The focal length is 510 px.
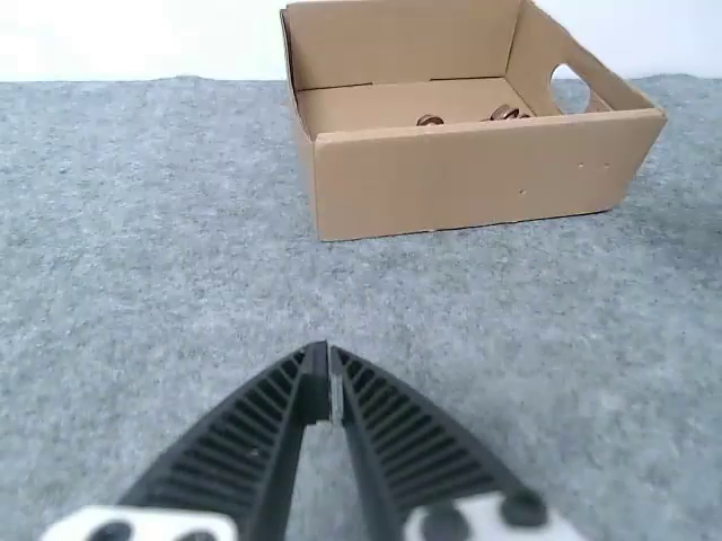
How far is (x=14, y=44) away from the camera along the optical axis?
397 millimetres

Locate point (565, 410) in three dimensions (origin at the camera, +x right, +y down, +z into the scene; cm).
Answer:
(9.0, 6.1, 22.2)

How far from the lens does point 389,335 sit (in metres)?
0.25

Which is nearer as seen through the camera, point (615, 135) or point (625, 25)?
point (615, 135)

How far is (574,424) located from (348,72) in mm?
311

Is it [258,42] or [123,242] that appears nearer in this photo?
[123,242]

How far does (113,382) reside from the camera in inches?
8.84

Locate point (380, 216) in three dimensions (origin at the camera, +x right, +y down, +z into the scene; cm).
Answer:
(1.2, -3.0, 28.4)

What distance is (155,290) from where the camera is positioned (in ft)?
0.86

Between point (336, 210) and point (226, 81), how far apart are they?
0.22m

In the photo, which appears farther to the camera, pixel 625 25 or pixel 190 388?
pixel 625 25

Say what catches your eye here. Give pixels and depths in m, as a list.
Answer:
- box (452, 180): 0.274 m

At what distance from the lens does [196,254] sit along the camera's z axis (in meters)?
0.28

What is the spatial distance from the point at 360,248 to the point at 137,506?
0.722 ft

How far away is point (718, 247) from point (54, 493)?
1.170 feet

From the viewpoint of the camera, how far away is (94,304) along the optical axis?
0.25 m

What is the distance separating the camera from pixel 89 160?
1.114 feet

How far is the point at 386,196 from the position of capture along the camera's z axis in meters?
0.27
